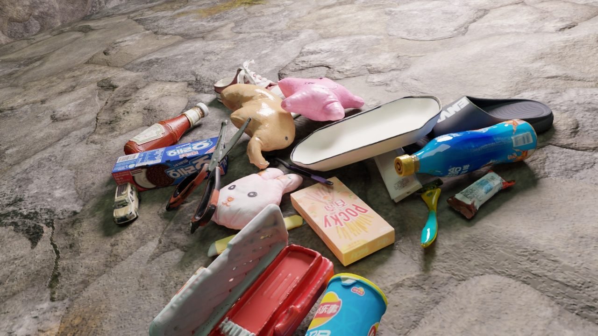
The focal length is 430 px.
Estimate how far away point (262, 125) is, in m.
0.770
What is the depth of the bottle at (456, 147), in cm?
64.6
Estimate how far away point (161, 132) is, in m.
0.890
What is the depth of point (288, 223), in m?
0.636
